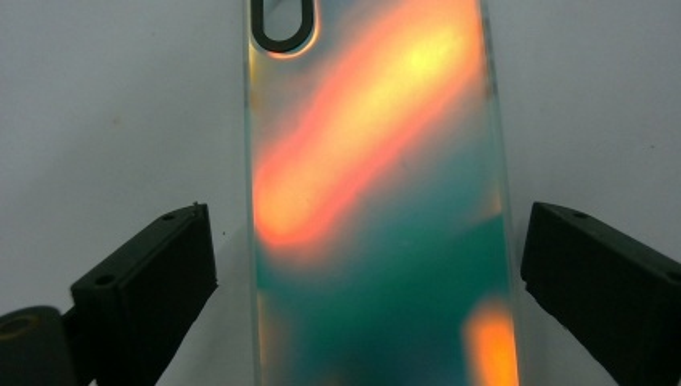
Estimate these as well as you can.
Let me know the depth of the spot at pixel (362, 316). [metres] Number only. 0.111
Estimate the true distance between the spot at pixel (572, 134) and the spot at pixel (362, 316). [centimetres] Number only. 8.8
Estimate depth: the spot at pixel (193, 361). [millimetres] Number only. 113
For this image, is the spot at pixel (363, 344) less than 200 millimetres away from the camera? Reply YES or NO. YES.
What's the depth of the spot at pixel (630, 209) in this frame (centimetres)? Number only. 10.5
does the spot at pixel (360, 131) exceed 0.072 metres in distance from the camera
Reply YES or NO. YES.
